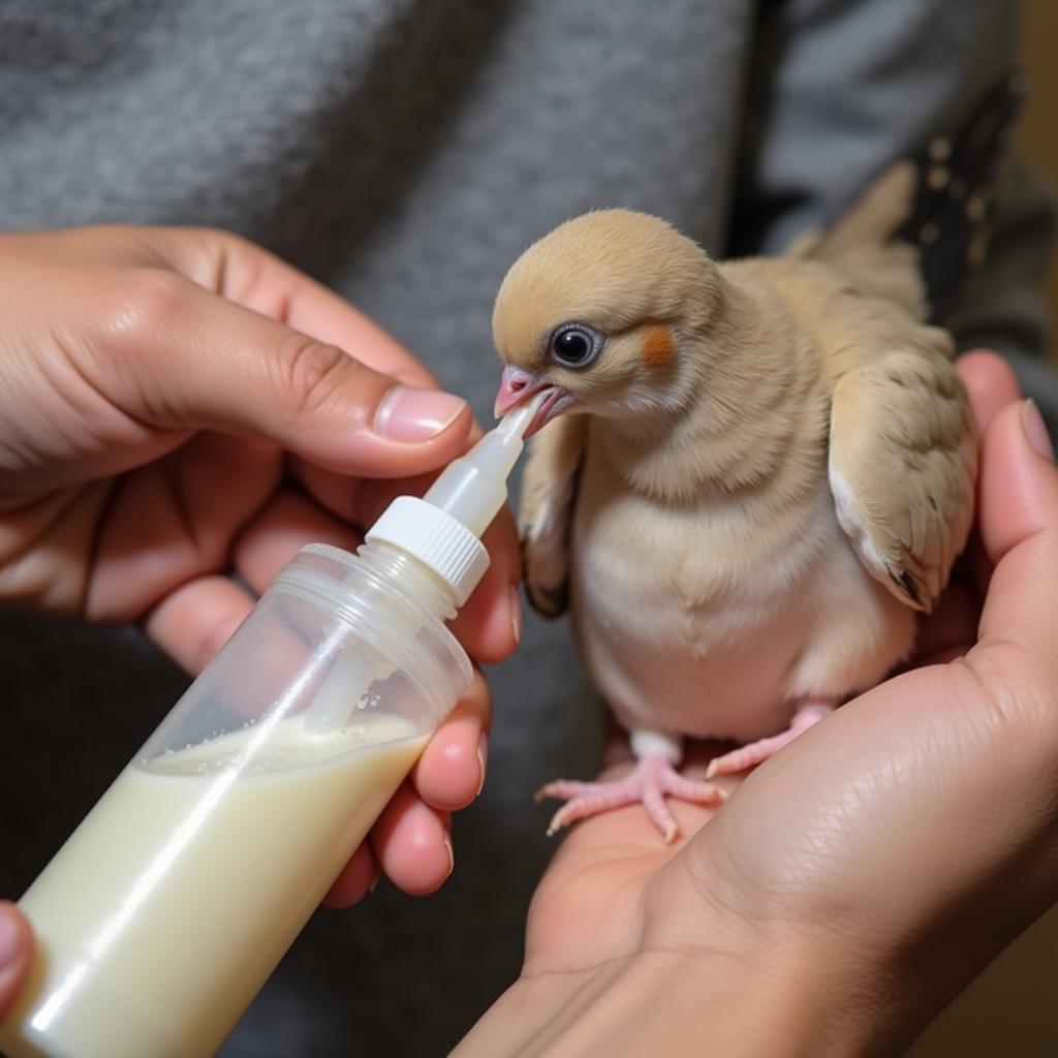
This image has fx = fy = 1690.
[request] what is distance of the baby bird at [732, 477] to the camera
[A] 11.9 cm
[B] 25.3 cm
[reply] B
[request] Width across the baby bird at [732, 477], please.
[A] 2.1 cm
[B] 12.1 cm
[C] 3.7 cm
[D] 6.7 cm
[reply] D
